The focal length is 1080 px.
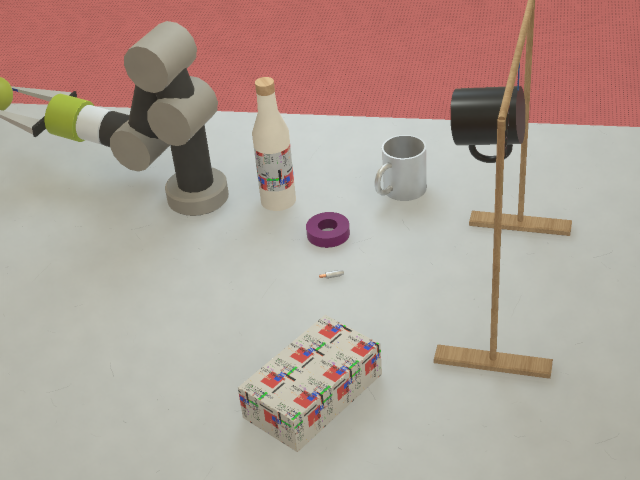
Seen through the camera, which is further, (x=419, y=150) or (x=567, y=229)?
(x=419, y=150)

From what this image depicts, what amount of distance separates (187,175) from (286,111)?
5.520 ft

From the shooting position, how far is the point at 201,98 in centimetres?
173.5

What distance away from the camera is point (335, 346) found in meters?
1.465

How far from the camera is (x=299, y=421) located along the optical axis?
1.375 m

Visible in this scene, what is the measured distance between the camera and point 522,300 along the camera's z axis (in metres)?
1.599

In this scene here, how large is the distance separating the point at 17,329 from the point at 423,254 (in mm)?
632

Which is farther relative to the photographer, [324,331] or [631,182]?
[631,182]

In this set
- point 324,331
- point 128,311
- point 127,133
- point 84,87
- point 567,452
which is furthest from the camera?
point 84,87

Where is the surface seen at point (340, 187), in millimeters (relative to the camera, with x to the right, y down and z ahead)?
(35, -90, 1858)

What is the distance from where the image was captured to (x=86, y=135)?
1859 mm

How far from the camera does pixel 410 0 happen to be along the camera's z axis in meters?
3.999

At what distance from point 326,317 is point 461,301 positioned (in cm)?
22.3

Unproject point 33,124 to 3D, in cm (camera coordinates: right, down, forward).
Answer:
(-49.3, -19.9, 186.4)

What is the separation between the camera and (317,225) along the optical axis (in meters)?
1.747

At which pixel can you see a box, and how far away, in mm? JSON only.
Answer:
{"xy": [310, 382], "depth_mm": 1415}

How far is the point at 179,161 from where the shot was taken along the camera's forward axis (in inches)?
70.19

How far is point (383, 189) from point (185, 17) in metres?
2.422
